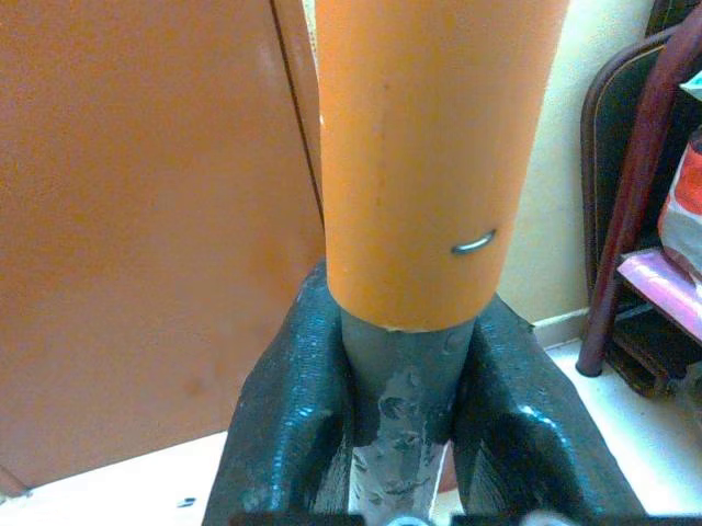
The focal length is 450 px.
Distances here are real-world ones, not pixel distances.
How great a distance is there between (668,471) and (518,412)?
38.60 inches

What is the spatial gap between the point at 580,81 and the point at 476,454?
79.4 centimetres

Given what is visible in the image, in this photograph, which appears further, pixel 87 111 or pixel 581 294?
pixel 581 294

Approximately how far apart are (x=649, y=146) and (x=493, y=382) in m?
0.755

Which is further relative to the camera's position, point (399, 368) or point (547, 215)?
point (547, 215)

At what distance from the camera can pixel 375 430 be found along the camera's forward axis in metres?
0.075

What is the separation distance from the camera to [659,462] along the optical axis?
810 millimetres

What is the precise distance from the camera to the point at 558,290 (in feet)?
3.196

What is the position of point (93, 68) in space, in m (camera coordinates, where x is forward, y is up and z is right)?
(0.549, 0.243, -0.328)

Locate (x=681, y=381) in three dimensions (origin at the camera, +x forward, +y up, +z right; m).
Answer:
(0.847, -0.227, 0.618)

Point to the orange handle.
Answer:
(427, 164)

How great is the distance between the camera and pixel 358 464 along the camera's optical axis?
0.276ft

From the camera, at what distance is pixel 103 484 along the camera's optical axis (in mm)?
929

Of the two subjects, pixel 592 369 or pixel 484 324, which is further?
pixel 592 369

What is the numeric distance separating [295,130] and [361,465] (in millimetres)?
629

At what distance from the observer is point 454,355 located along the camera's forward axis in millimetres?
66

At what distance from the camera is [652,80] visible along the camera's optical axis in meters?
0.629

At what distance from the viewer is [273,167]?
68.3 cm
